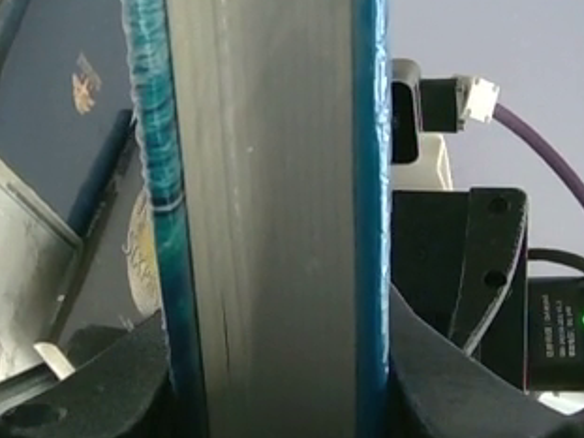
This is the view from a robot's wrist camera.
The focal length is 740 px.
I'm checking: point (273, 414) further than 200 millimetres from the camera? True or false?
false
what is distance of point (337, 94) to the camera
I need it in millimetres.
Its depth is about 72 millimetres.
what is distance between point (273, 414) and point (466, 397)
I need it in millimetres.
Estimated: 22 millimetres.
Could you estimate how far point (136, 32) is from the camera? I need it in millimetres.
Roughly 72 millimetres.
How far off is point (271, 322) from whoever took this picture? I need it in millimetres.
About 80 millimetres.
